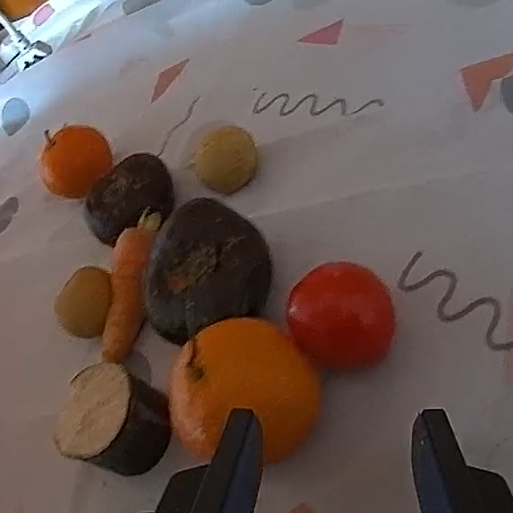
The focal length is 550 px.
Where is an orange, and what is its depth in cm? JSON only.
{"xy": [230, 365], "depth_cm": 13.1}
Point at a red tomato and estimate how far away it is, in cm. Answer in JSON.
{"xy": [339, 304], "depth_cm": 14.3}
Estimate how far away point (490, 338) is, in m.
0.143
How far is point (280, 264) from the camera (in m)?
0.186
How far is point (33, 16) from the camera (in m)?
0.469
